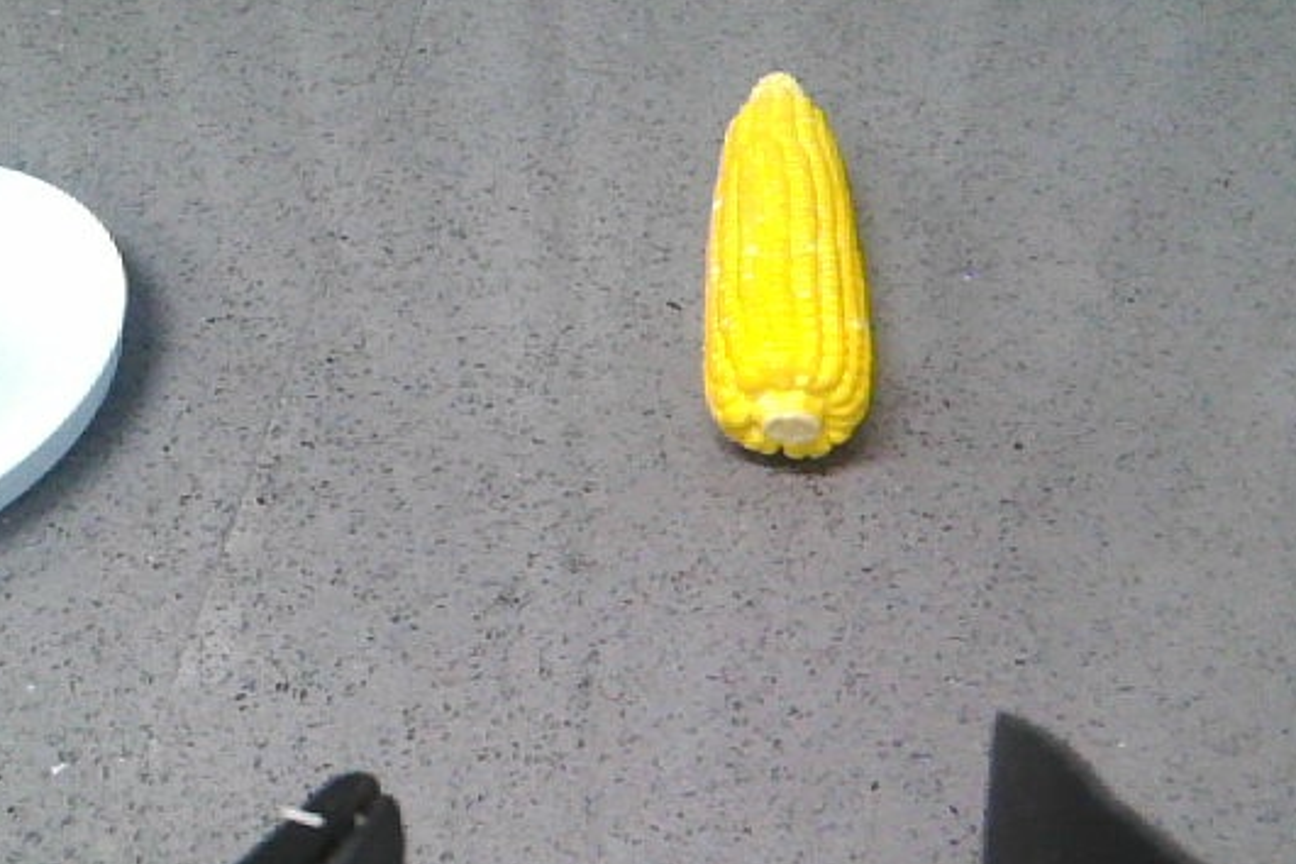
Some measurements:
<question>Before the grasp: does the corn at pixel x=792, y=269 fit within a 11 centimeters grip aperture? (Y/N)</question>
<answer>Y</answer>
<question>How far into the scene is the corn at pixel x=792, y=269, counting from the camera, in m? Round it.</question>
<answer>0.37 meters from the camera.</answer>
